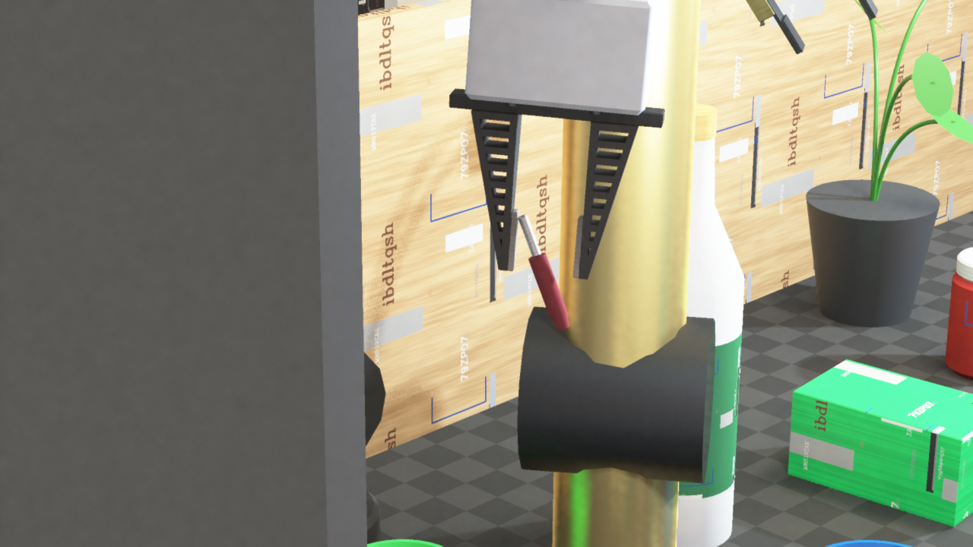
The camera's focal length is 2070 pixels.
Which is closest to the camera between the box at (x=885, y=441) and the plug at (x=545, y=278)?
The plug.
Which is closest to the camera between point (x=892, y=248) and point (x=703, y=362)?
Point (x=703, y=362).
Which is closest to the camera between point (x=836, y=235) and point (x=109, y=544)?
Point (x=109, y=544).
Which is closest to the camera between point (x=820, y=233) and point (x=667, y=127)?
Point (x=667, y=127).
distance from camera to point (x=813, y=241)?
Approximately 180 centimetres.
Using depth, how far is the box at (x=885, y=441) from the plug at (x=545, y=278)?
Approximately 67 centimetres.
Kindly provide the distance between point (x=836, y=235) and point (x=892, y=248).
Approximately 5 centimetres.
